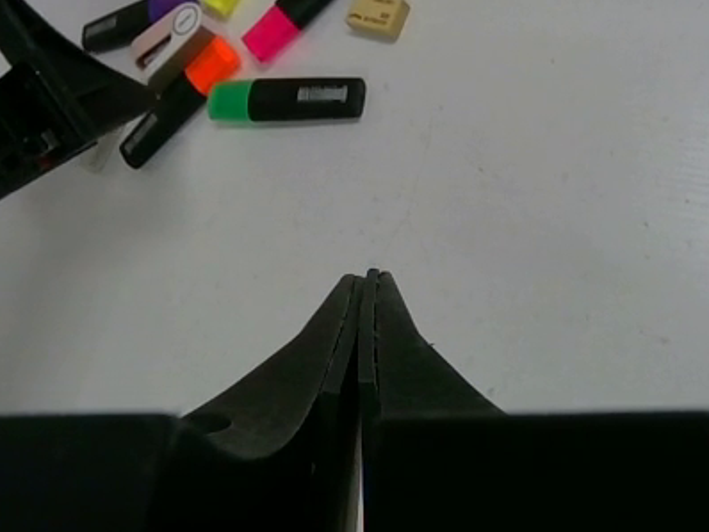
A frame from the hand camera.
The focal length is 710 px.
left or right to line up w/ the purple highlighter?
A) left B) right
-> A)
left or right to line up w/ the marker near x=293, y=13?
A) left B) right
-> A)
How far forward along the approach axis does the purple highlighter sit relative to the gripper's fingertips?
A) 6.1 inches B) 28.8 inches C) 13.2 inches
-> C)
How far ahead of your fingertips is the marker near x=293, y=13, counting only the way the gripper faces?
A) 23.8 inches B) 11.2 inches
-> B)
